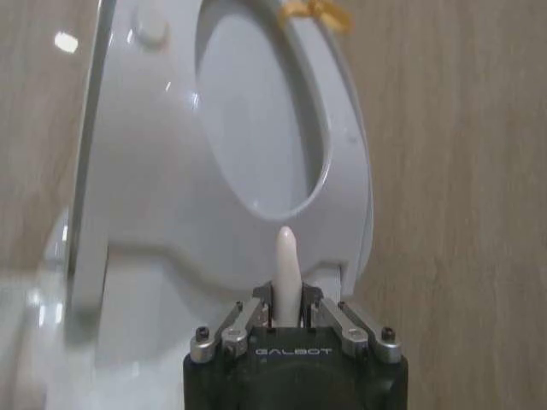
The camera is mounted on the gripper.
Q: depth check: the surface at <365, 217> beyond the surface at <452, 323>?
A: No.
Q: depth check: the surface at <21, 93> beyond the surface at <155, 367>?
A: Yes.
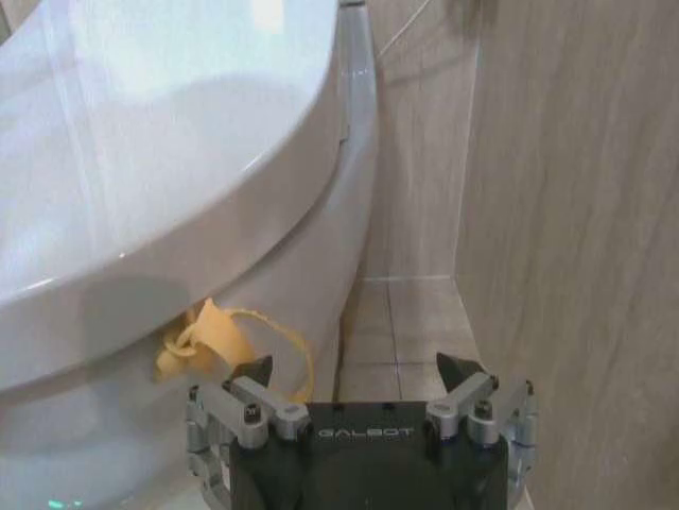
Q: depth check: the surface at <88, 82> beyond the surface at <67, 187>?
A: Yes.
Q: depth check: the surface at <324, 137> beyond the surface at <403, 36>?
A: No.
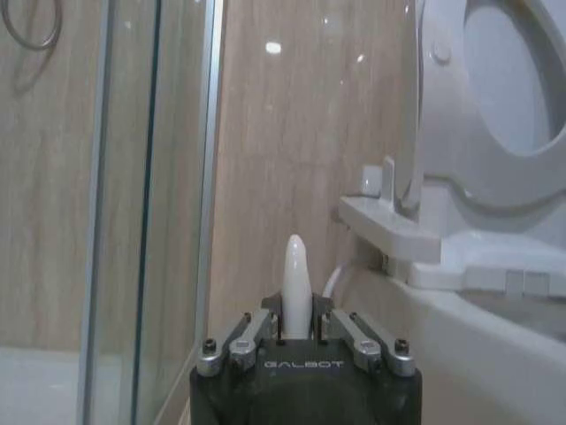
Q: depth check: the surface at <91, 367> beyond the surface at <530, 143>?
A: No.
